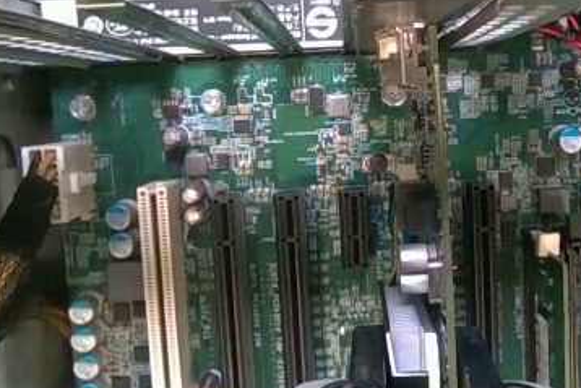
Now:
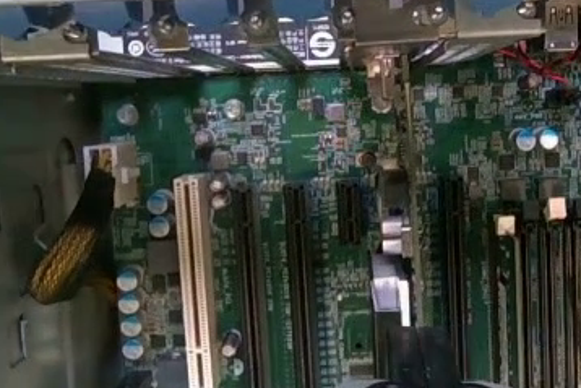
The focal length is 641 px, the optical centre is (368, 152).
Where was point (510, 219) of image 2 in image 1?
[554, 237]
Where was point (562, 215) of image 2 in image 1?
out of view
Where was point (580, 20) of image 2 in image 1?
out of view
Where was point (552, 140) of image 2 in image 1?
out of view
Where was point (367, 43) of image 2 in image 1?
out of view
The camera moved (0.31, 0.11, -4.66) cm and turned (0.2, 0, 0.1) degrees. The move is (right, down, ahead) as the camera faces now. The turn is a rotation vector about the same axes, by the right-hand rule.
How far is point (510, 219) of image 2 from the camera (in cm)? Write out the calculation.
In image 1: (554, 237)
Lens distortion: small
Corrected for the turn = (554, 237) rotated by (-0.2, 0, -0.1) degrees = (554, 239)
Parallax in x = 554 - 510 = 44 px
Pixels from centre = 554 - 368 = 186 px
Depth = (focal length * move right - pixels from centre * move ahead) / parallax = (641 * 0.31 - 186 * (-4.66)) / 44 = (198.71 - (-866.76)) / 44 = 1065.47 / 44 = 24.2 cm
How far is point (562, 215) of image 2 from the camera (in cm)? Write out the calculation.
In image 1: out of view, so can't triangulate
Depth ~ 24.2 cm
